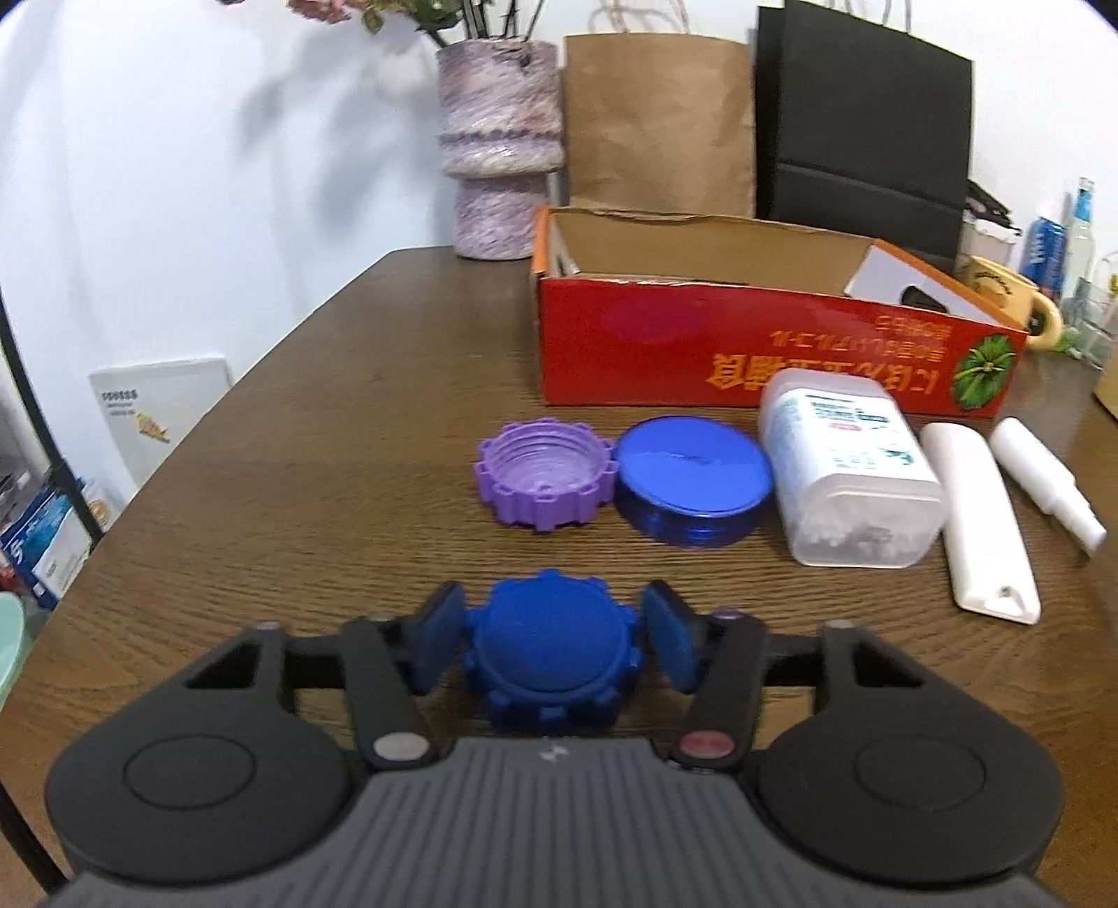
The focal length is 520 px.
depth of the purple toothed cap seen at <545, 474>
About 20.1 centimeters from the camera.

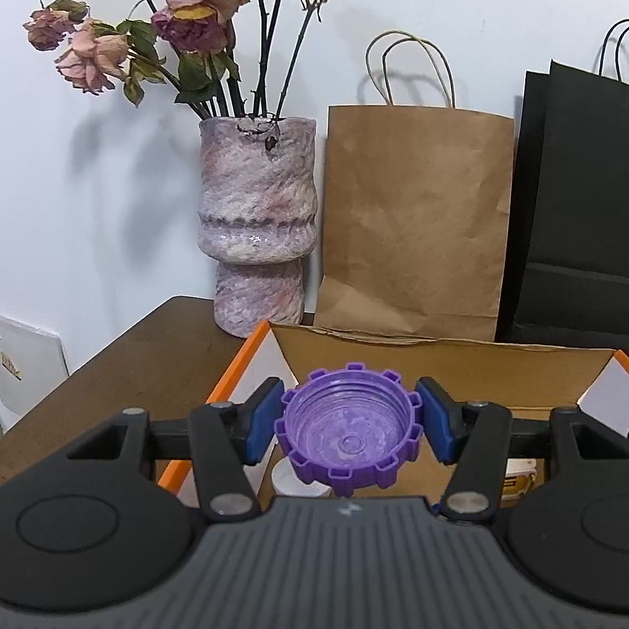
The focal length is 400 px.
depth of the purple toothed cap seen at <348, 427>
About 13.6 centimeters from the camera.

